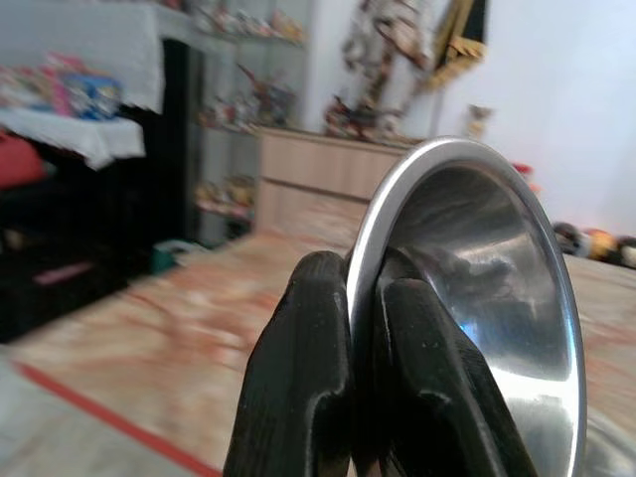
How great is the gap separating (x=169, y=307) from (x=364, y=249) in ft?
1.582

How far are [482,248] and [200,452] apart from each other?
11.02 inches

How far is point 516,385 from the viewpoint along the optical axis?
0.161 metres

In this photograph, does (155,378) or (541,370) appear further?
(155,378)

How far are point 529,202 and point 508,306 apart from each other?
0.044m

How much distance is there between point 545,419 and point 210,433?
27.2cm

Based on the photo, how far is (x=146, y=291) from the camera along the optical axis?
1.774ft

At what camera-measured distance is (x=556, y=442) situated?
5.89 inches

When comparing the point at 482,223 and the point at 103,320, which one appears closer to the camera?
the point at 482,223

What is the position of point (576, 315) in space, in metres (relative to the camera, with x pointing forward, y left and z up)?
(0.162, -0.103, -0.033)

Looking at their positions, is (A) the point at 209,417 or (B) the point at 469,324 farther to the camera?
(A) the point at 209,417

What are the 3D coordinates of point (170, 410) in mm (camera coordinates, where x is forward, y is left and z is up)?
(350, 134, -156)

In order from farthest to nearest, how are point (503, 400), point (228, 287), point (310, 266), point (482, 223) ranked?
point (228, 287)
point (482, 223)
point (310, 266)
point (503, 400)

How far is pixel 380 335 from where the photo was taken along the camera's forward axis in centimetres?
7.2

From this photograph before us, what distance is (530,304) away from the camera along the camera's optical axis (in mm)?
165

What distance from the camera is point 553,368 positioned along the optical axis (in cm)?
16.0

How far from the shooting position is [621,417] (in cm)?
42.6

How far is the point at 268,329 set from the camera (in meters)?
0.069

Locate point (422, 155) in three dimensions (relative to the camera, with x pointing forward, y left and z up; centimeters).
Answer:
(10.1, -2.5, 2.0)

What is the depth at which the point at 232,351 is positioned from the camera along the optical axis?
44.3 centimetres

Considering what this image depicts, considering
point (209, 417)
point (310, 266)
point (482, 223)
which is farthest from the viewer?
point (209, 417)

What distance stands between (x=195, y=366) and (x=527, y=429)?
336 millimetres

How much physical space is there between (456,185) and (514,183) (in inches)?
0.97
